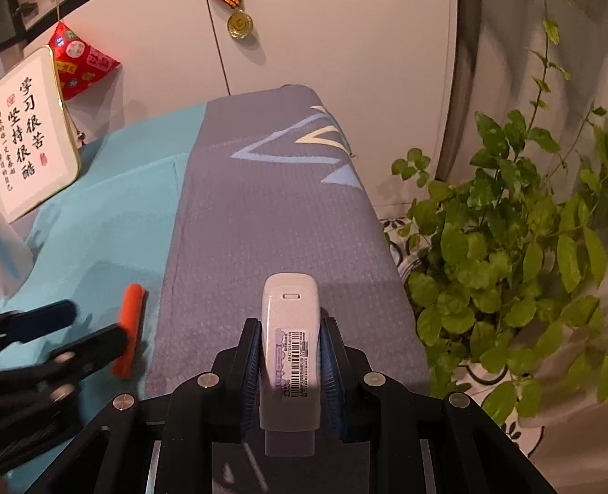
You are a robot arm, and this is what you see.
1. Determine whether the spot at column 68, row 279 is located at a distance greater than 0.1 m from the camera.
Yes
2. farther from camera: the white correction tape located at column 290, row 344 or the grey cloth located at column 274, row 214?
grey cloth
